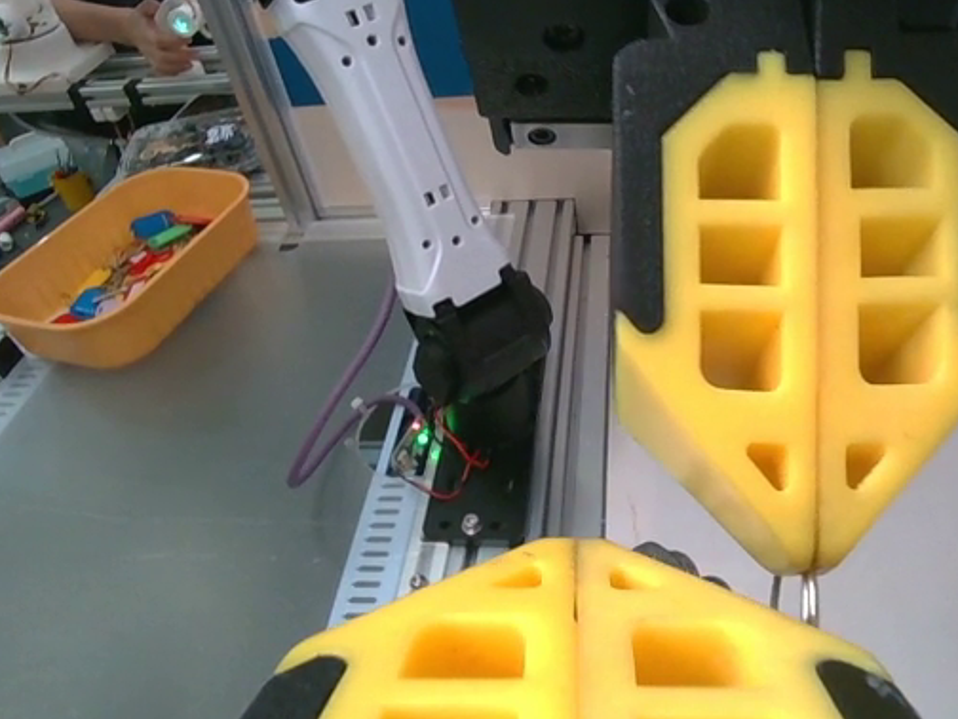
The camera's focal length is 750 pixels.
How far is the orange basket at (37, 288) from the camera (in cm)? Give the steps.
True size: about 25.1 cm
Edge pixels: (25, 349), (246, 181)
Size in the image = sqrt((246 - 25)^2 + (349 - 181)^2) = 278 px
Distance = focal length * true size / size in the image = 750 * 25.1 / 278 = 67.7 cm
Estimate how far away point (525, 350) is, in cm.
48.3
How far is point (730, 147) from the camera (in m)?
0.10
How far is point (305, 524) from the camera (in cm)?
52.7
